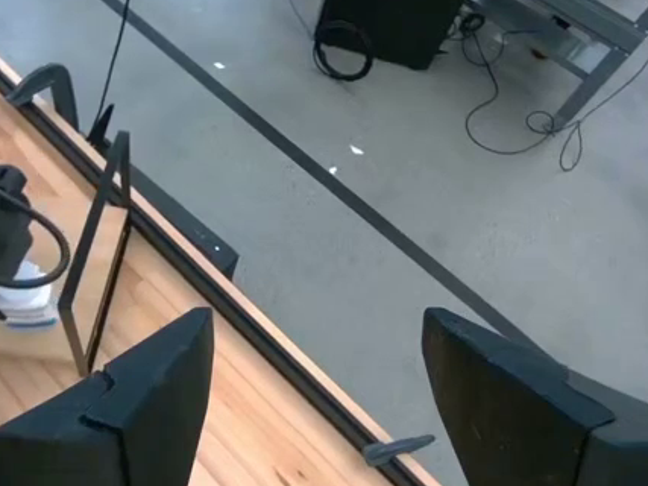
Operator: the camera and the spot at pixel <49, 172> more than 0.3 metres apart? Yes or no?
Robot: yes
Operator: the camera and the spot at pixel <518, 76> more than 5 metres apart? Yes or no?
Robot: no
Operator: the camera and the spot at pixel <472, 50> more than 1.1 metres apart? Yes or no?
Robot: yes
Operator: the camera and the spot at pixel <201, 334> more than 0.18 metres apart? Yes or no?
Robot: no
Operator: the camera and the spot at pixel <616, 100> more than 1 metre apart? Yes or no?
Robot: yes
